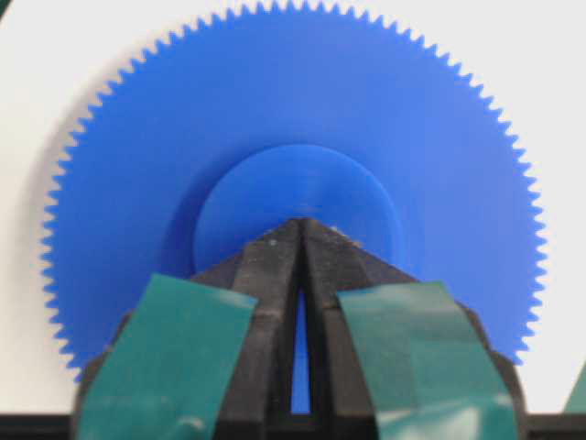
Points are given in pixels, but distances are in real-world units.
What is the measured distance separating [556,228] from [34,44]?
0.141 metres

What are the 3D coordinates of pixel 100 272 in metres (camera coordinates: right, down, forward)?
(-0.048, 0.015, 0.153)

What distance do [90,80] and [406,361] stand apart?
10.9 centimetres

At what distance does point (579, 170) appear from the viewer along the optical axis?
15.4cm

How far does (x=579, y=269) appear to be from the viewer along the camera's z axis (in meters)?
0.157

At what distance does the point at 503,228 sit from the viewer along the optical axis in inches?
6.20

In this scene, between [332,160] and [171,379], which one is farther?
[332,160]

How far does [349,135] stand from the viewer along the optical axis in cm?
15.4

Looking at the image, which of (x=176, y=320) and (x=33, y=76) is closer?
(x=176, y=320)

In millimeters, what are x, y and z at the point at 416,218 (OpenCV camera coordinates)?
(36, 1, 156)

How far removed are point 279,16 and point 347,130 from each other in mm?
34

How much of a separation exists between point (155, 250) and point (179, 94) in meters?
0.041

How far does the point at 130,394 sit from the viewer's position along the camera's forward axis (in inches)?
2.47

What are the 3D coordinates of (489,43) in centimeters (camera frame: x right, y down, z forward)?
(5.3, -4.4, 14.7)

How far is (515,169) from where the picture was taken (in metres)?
0.157

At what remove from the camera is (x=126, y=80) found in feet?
0.487

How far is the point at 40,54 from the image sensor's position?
141 mm

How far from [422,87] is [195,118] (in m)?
0.060

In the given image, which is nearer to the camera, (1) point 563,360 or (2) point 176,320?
(2) point 176,320

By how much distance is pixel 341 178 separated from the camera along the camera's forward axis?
0.152 meters
